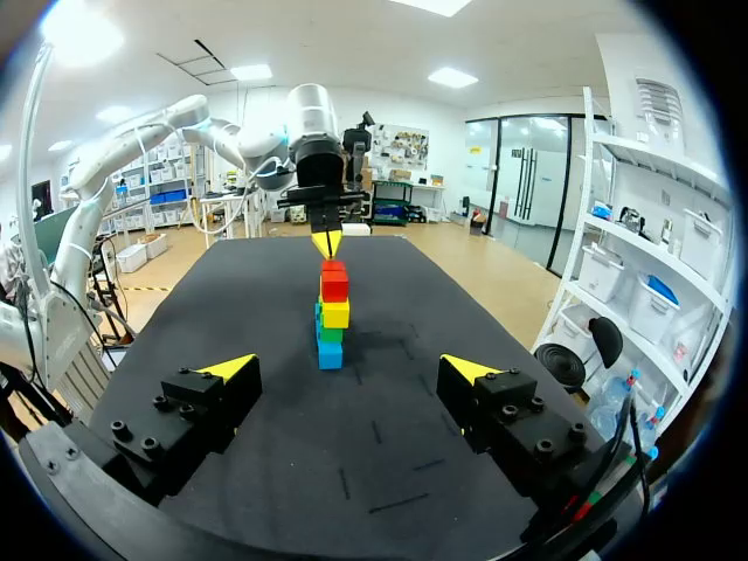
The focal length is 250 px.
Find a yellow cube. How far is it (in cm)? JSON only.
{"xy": [336, 312], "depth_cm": 29.4}
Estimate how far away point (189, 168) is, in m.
3.271
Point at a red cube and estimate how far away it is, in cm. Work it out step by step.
Position in the image: (333, 279)
Opposite edges: (334, 270), (334, 302)
Size in the image = 302 - 270 = 32 px
True size ≈ 3.9 cm
Distance = focal length * true size / size in the image = 250 * 3.9 / 32 = 30.5 cm
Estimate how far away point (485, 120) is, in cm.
374.3
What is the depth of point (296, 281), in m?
0.540
